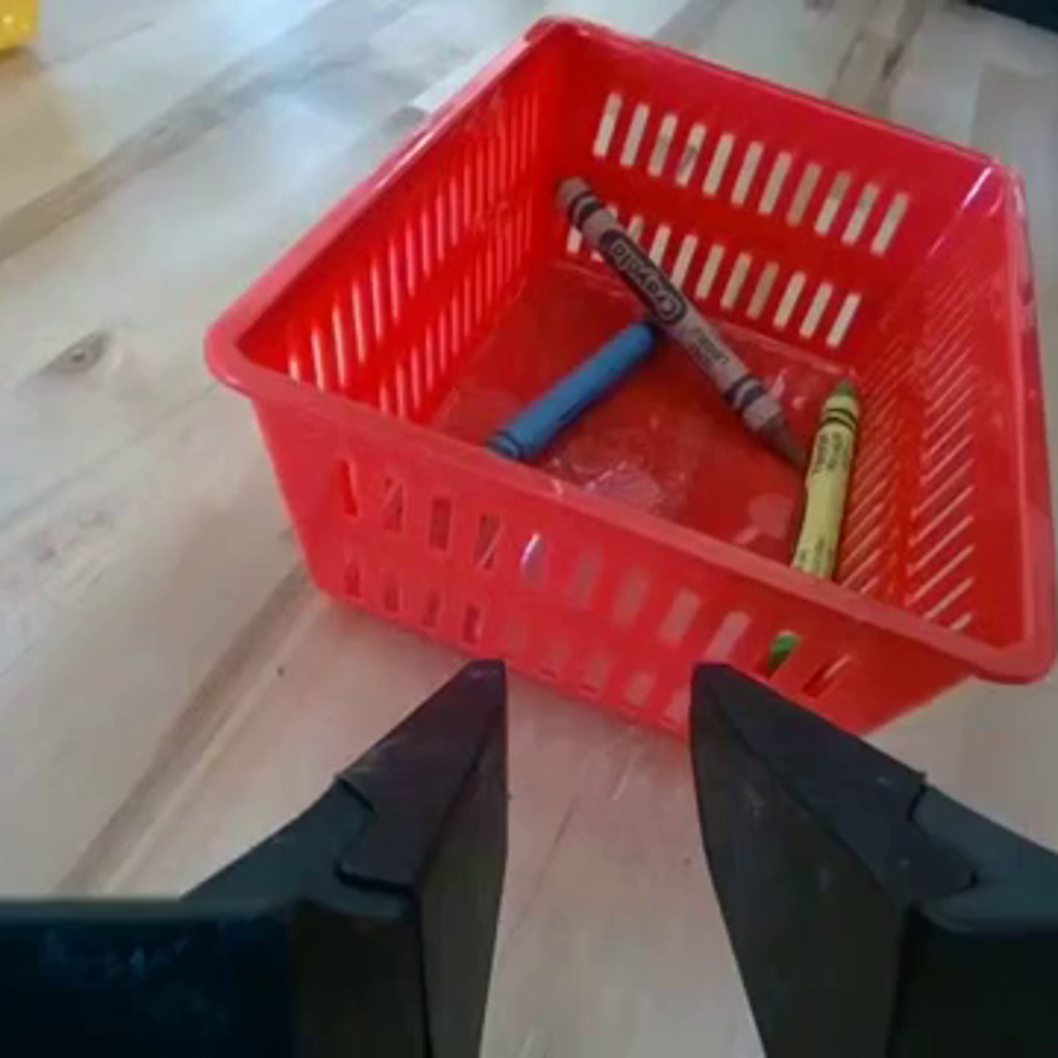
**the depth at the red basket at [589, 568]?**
12.5 cm

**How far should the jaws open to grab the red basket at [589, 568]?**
11.2 cm

